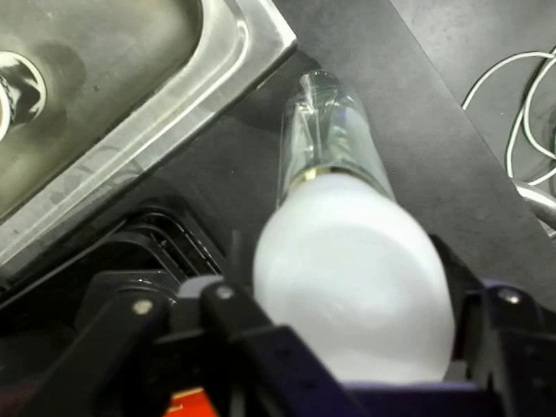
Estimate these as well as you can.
is there a sink here
Format: JSON
Answer: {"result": true}
Which one is deeper in the image, the point at (2, 413) or the point at (315, 384)? Format: JSON
Answer: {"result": "point at (2, 413)"}
How far does the camera sit from the point at (152, 130) in centimeters? Format: JSON
Answer: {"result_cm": 38.0}
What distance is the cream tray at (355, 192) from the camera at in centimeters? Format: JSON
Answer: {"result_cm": null}
